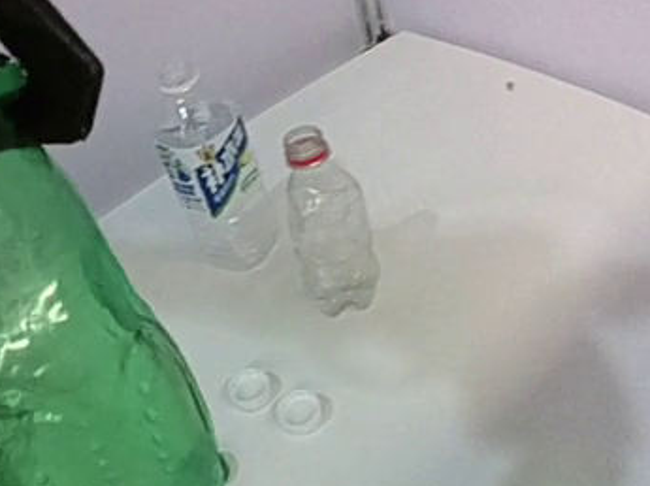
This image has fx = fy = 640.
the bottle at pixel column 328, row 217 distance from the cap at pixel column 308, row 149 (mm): 51
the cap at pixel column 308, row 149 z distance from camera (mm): 414
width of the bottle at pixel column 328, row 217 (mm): 55
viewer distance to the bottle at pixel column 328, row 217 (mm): 440
